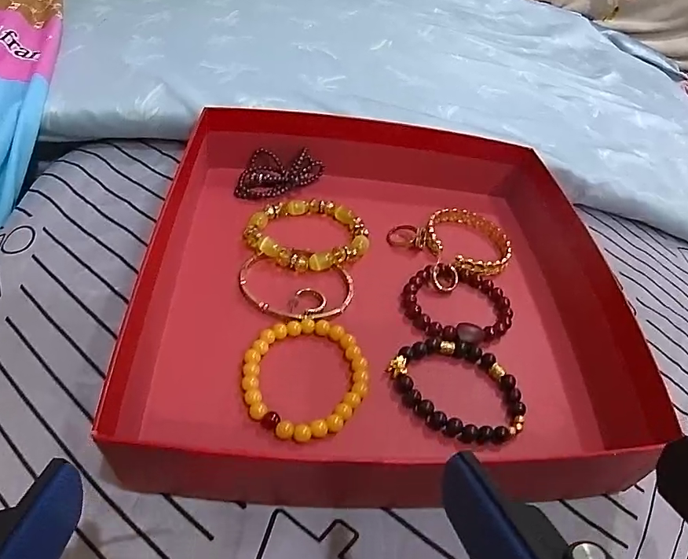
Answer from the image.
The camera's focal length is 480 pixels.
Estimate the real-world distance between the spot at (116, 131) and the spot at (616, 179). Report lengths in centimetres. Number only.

41

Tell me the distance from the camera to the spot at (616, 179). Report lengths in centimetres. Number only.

37

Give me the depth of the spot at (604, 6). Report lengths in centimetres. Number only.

91

